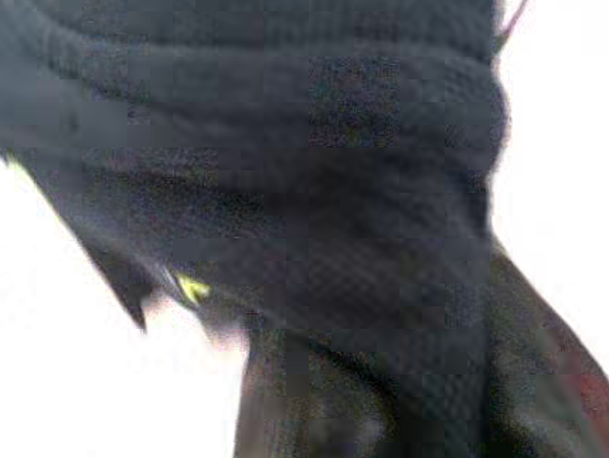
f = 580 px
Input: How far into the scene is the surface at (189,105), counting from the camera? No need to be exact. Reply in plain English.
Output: Approximately 0.06 meters.
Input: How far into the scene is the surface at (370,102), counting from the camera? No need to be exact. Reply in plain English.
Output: Approximately 0.06 meters.
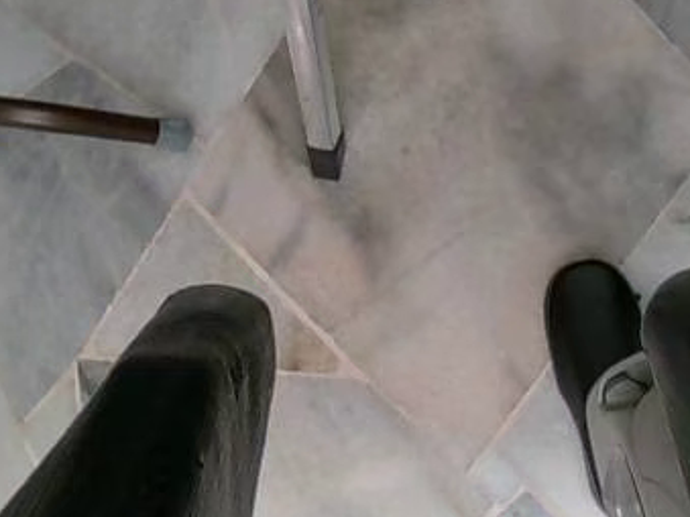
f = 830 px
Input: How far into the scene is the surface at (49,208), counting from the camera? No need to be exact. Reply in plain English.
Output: Approximately 0.69 meters.
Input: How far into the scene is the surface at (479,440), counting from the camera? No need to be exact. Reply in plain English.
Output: Approximately 0.62 meters.
